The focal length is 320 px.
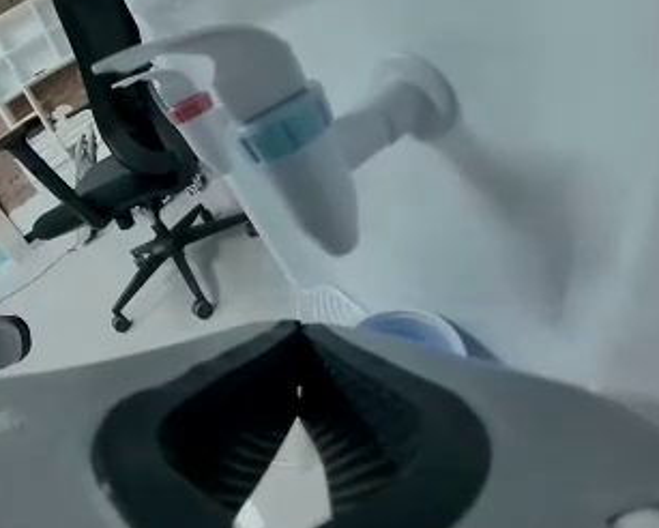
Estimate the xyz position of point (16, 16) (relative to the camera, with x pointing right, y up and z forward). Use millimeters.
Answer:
(-2635, 1864, 1429)

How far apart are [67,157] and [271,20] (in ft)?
9.418

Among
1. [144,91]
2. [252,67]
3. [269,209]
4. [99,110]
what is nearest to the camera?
[252,67]

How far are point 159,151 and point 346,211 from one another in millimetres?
962

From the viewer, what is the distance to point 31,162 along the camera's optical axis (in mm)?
630

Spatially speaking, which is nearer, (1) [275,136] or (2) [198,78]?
(1) [275,136]

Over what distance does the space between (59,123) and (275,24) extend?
3.092m

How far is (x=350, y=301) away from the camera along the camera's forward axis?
28.3 cm

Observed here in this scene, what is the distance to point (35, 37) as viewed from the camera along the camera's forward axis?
5.311 ft

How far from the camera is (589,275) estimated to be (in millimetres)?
84

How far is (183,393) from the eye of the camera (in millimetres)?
61

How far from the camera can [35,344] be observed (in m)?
1.269

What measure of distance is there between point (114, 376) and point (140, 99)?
3.270ft

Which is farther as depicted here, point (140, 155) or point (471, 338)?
point (140, 155)

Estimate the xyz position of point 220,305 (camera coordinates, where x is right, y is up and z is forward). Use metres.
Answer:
(-0.361, -0.150, 1.081)

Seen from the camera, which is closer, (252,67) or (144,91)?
(252,67)

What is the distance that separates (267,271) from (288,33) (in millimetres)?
1050

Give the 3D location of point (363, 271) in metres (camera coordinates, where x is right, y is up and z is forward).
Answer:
(0.022, -0.005, 0.217)

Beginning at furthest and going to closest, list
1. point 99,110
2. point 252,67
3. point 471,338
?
point 99,110 > point 471,338 > point 252,67

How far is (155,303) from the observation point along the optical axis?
1.206 m

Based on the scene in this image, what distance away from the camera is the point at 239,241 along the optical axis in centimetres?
130.6

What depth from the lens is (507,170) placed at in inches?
3.20

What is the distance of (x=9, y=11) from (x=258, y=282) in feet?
10.323
